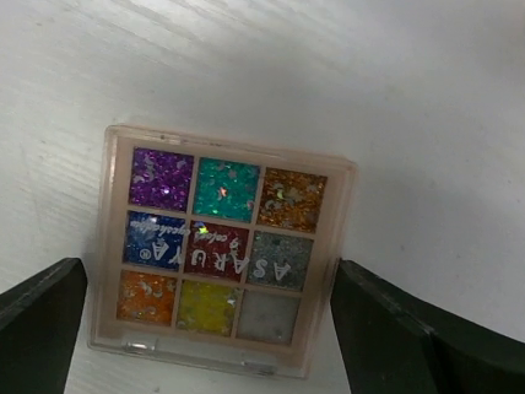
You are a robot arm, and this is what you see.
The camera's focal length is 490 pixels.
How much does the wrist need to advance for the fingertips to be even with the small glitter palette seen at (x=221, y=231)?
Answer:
0.6 centimeters
